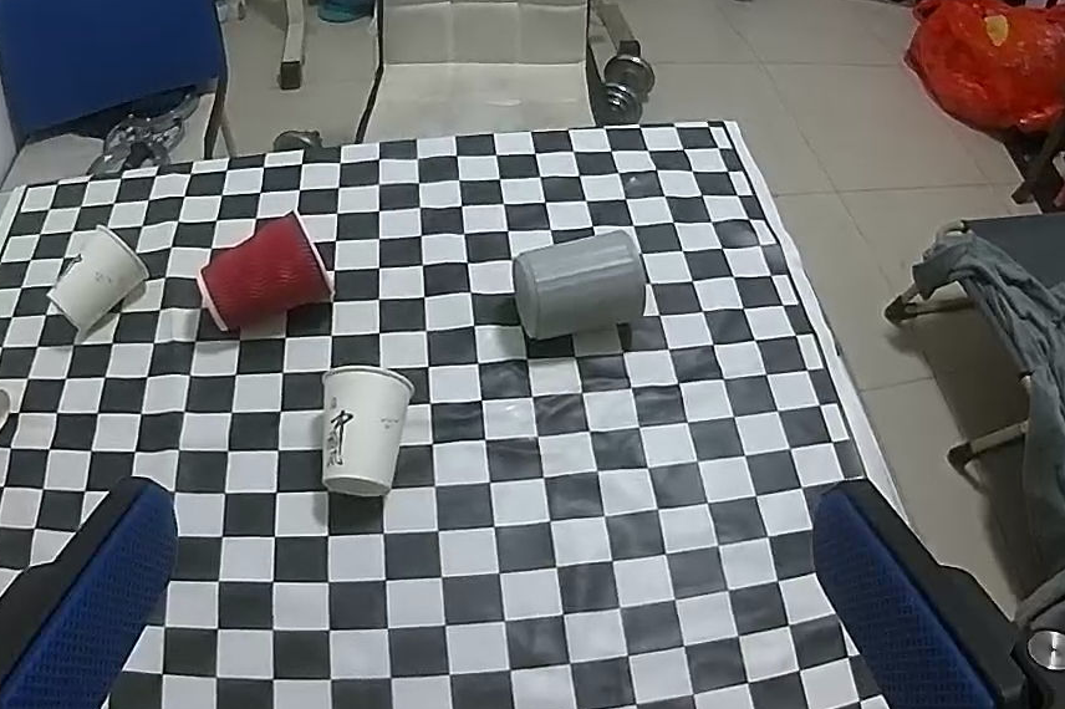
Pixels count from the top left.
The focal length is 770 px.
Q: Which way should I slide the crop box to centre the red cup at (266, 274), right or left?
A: left
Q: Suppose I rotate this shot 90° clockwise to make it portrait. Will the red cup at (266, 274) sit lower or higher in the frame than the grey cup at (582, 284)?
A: higher
